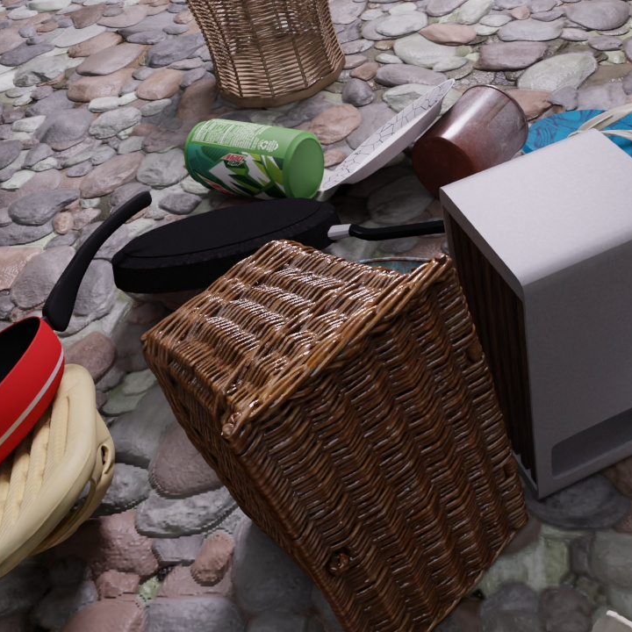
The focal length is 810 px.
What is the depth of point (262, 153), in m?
0.878
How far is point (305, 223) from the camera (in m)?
0.758
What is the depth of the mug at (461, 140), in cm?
88.5
